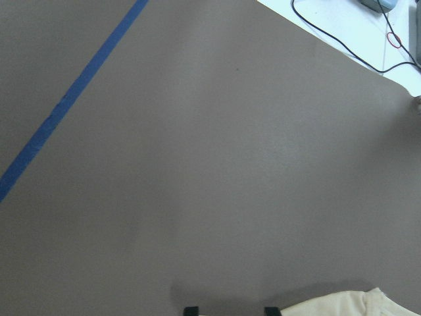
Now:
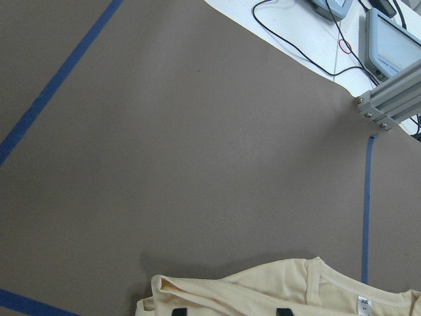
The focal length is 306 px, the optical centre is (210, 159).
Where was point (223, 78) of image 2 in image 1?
[264, 77]
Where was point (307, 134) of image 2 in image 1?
[361, 141]
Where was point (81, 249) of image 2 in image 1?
[104, 279]
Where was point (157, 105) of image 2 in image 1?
[190, 109]
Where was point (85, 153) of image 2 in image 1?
[110, 165]
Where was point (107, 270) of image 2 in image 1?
[133, 304]
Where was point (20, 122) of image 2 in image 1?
[38, 131]
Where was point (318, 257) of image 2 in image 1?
[378, 289]
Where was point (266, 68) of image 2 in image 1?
[312, 65]
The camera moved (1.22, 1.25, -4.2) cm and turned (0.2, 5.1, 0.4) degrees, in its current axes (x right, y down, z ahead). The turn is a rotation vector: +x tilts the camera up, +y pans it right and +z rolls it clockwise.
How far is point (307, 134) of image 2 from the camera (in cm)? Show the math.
In image 1: (361, 141)
Lens distortion: small
Without the rotation = (361, 141) rotated by (-0.2, -5.1, -0.4) degrees = (328, 142)
Shift in x = 328 - 307 = 21 px
Pixels from centre = 328 - 210 = 118 px
Depth = (focal length × move right - pixels from centre × move ahead) / shift = (306 × 1.22 - 118 × (-4.2)) / 21 = (373.32 - (-495.6)) / 21 = 868.92 / 21 = 41.4 cm
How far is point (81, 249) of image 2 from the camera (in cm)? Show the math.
In image 1: (104, 279)
Lens distortion: small
Without the rotation = (104, 279) rotated by (-0.2, -5.1, -0.4) degrees = (73, 285)
Shift in y = 285 - 249 = 36 px
Pixels from centre = 285 - 159 = 126 px
Depth = (focal length × move down - pixels from centre × move ahead) / shift = (306 × 1.25 - 126 × (-4.2)) / 36 = (382.5 - (-529.2)) / 36 = 911.7 / 36 = 25.3 cm
